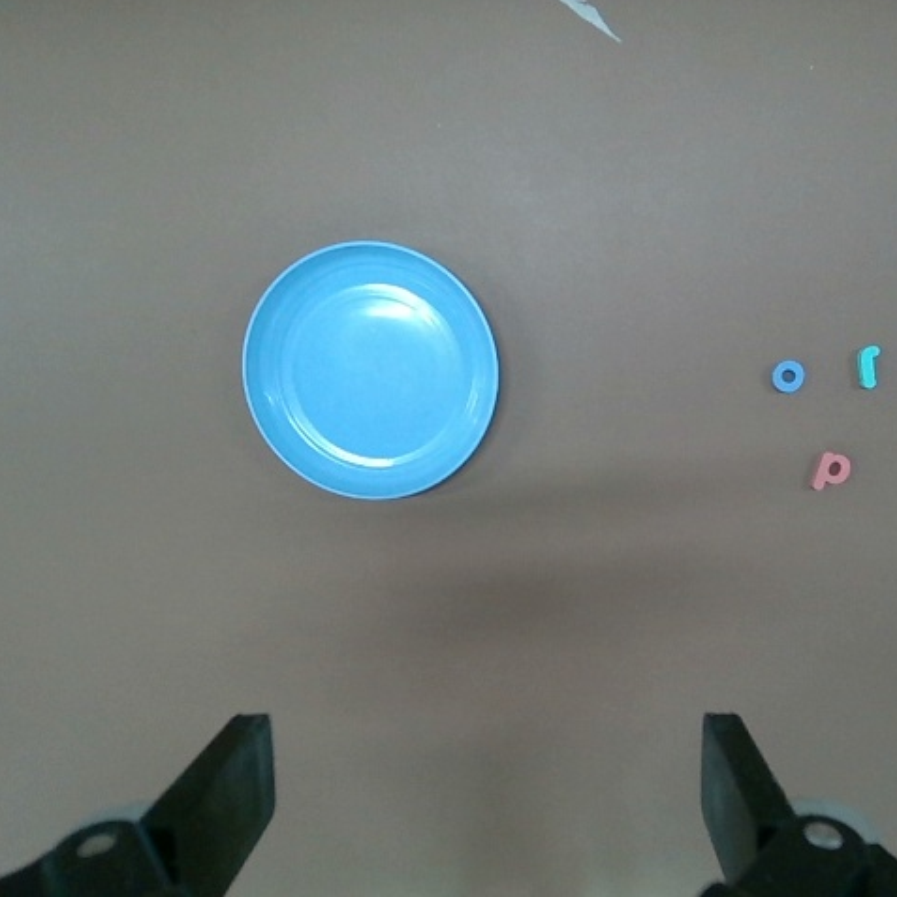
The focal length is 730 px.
- Before I pick it up, is the blue plate at column 369, row 352 wider than 5 inches? Reply YES or NO.
= YES
- The blue plate at column 369, row 352 is how far from the camera (inches)?
= 22.6
